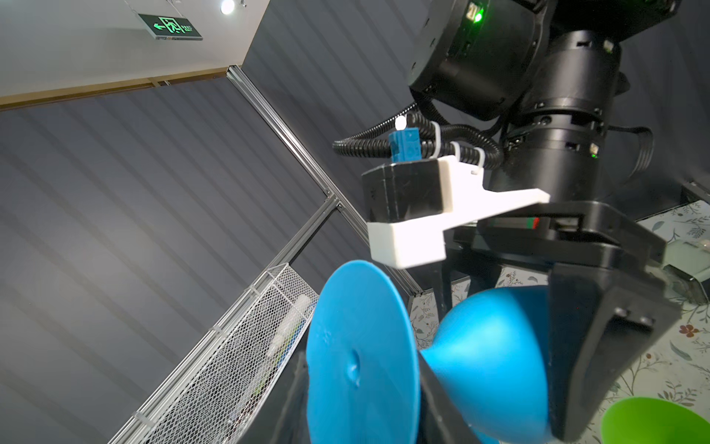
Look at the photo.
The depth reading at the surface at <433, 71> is 6 in.
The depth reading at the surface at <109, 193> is 18 in.
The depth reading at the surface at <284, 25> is 26 in.
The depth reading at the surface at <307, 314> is 20 in.
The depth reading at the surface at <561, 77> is 6 in.
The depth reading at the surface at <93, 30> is 56 in.
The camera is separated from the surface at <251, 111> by 31 in.
